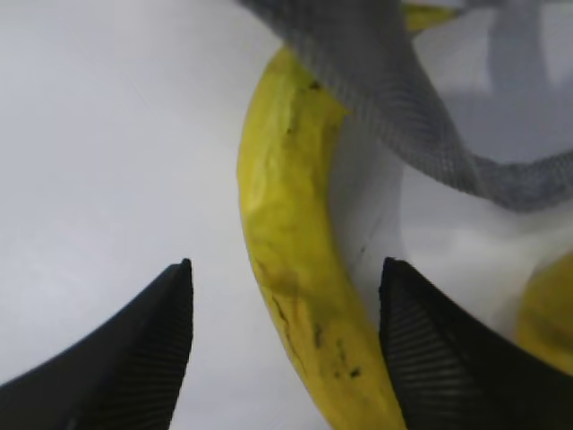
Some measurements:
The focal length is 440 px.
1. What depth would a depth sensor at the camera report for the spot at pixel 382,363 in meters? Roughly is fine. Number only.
0.15
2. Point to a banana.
295,287
